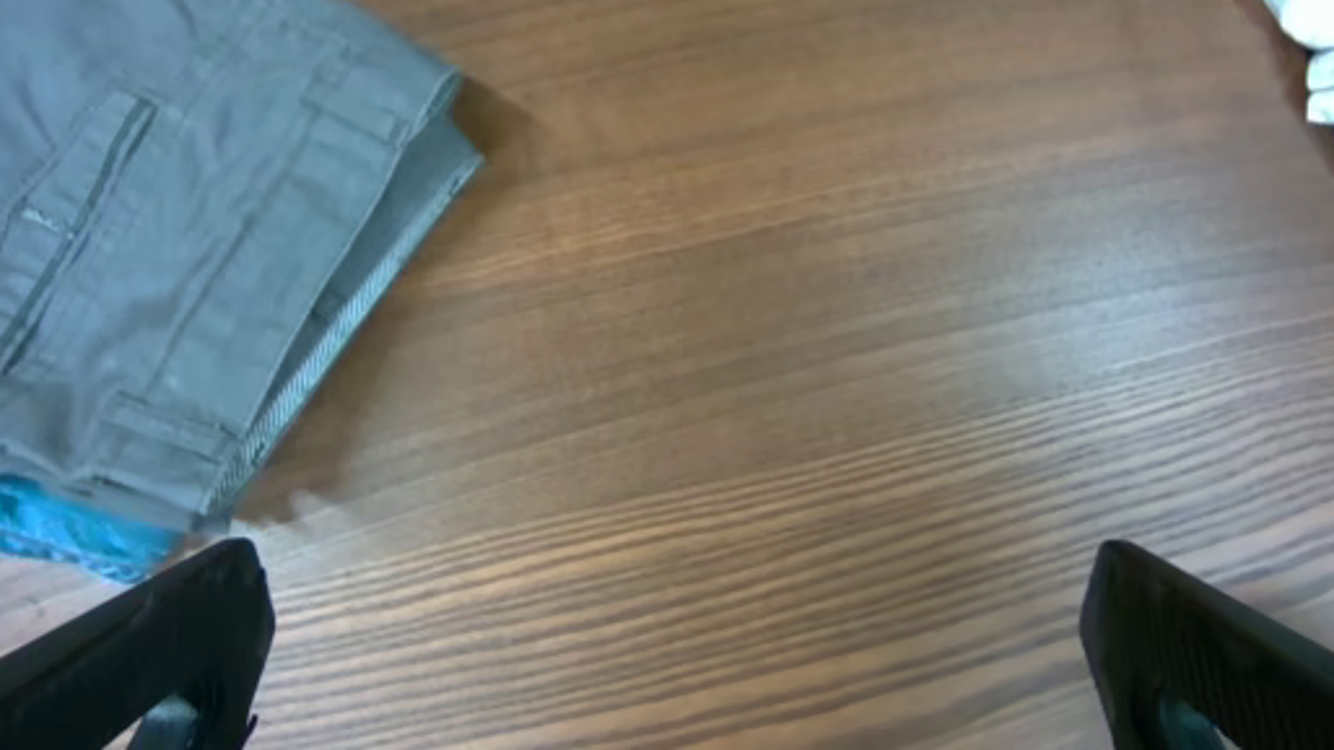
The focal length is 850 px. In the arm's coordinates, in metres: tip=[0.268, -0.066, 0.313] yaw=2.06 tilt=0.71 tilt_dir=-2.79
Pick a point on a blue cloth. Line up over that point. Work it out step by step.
Blue cloth: pixel (19, 520)
Going straight down, the gripper lands at: (600, 512)
Error right in the image: about -0.233 m
Error up in the image: about -0.005 m
Image right, in the arm's axes = (cos(yaw), sin(yaw)) = (cos(2.06), sin(2.06)) = (-0.470, 0.883)
Image up, in the arm's axes = (-sin(yaw), cos(yaw)) = (-0.883, -0.470)
Move = error right * image right + error up * image up = -0.233 * (-0.470, 0.883) + (-0.005) * (-0.883, -0.470) = (0.114, -0.203) m
Target = tip + move = (0.268, -0.066) + (0.114, -0.203) = (0.382, -0.269) m
Length of the move = sqrt(0.114^2 + (-0.203)^2) = 0.233 m
Lined up before moving (within 0.02 m)? 0.233 >= 0.02, so no
